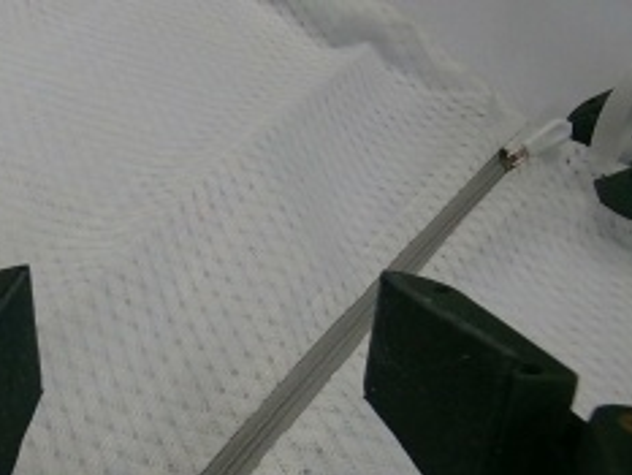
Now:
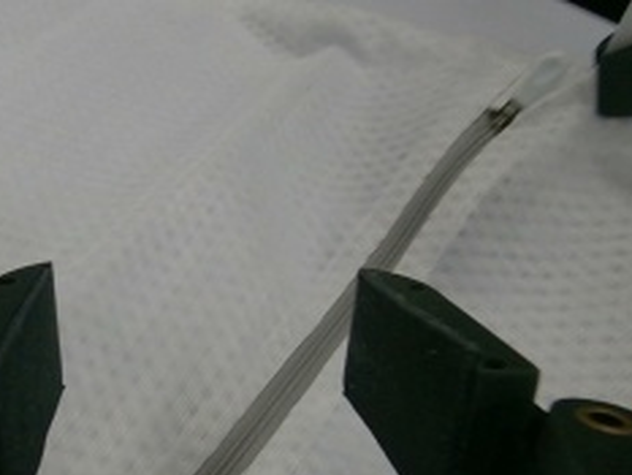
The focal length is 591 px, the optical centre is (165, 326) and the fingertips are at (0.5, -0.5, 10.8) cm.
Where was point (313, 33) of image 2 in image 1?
[348, 25]
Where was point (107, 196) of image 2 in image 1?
[140, 175]
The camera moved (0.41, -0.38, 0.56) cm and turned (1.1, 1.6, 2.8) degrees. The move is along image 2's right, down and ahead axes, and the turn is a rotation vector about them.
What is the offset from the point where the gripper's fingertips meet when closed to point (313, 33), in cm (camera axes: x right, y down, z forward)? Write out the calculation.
Same point in image 1: (348, 25)
Lens distortion: small
Corrected for the turn = (348, 25) rotated by (-1.1, -1.6, -2.8) degrees = (314, 33)
Parallax in x = 314 − 313 = 1 px, too small to triangulate
Depth ≈ 29.0 cm
Right of the camera = (x − centre x) × depth / focal length = (313 − 165) × 29.0 / 591 = 7.3 cm
Down from the camera = (y − centre y) × depth / focal length = (33 − 326) × 29.0 / 591 = -14.4 cm
From the fingertips = (right, down, depth) − fingertips = (7.3, -14.4, 29.0) − (0.5, -0.5, 10.8) = (6.8, -13.9, 18.2) cm
Would closing now pinch that exact spot? no
